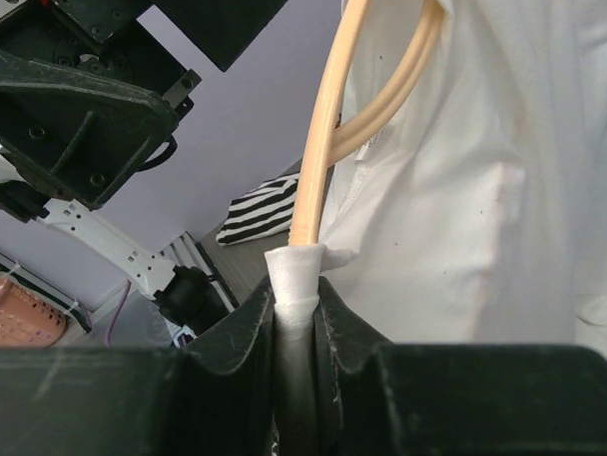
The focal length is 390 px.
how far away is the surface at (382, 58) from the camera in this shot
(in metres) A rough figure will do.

0.16 metres

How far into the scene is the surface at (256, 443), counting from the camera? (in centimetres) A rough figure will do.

7 centimetres

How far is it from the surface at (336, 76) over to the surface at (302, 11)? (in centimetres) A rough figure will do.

84 centimetres

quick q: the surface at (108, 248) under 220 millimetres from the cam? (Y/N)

N

